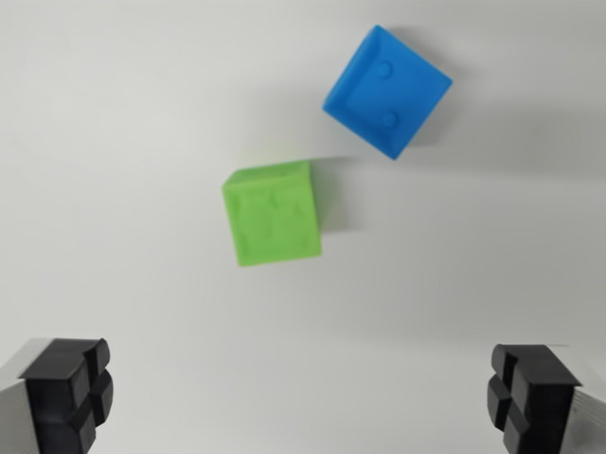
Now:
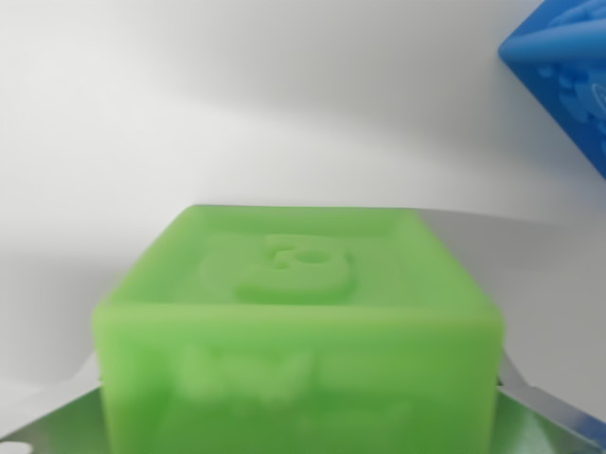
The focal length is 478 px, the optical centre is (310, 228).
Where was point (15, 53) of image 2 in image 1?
[175, 130]
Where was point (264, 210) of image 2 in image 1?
[259, 166]
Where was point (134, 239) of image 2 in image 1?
[219, 184]
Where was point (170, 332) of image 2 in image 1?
[238, 191]
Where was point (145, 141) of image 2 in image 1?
[218, 150]
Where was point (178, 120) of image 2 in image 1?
[227, 142]
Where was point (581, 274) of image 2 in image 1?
[370, 171]
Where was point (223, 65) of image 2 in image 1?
[239, 123]
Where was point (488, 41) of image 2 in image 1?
[318, 101]
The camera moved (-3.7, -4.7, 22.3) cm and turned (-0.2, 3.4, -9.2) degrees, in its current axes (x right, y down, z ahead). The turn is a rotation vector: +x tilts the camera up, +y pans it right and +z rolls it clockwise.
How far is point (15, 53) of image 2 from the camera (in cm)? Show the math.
In image 1: (175, 130)
Lens distortion: small
With the camera's turn undone = (175, 130) rotated by (0.2, -3.4, 9.2) degrees = (162, 103)
Parallax in x = 162 - 15 = 147 px
Pixels from centre = 162 - 310 = -148 px
Depth = (focal length · move right - pixels from centre · move ahead) / parallax = (478 · (-3.7) - (-148) · 22.3) / 147 = (-1768.6 - (-3300.4)) / 147 = 1531.8 / 147 = 10.4 cm
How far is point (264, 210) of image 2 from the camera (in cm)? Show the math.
In image 1: (259, 166)
Lens distortion: small
With the camera's turn undone = (259, 166) rotated by (0.2, -3.4, 9.2) degrees = (241, 154)
Parallax in y = 154 - 210 = -56 px
Pixels from centre = 154 - 228 = -74 px
Depth = (focal length · move down - pixels from centre · move ahead) / parallax = (478 · (-4.7) - (-74) · 22.3) / (-56) = (-2246.6 - (-1650.2)) / (-56) = -596.4 / (-56) = 10.7 cm
